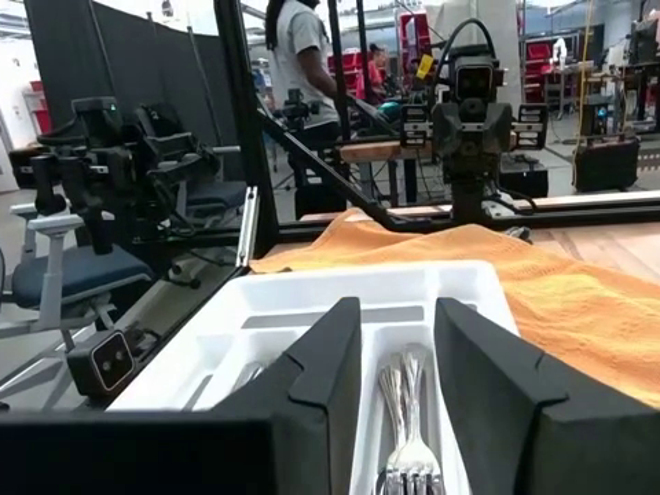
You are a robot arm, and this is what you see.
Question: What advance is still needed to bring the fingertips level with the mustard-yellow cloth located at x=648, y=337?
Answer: 222 millimeters in the pointing direction.

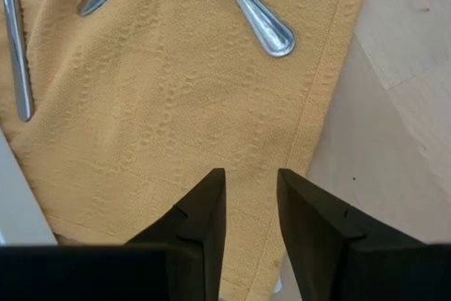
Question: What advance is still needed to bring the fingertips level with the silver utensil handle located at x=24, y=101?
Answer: 133 millimeters in the pointing direction.

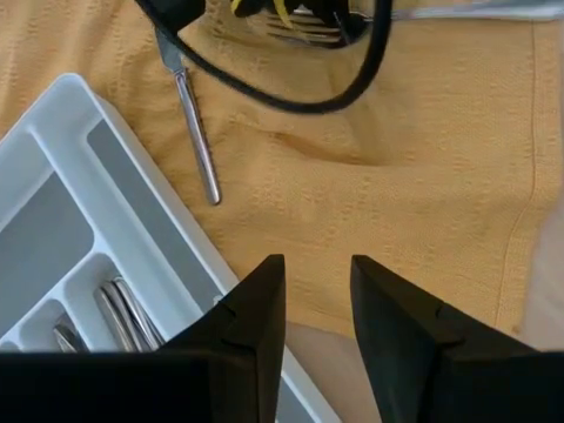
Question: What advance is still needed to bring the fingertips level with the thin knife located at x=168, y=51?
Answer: 246 millimeters in the pointing direction.

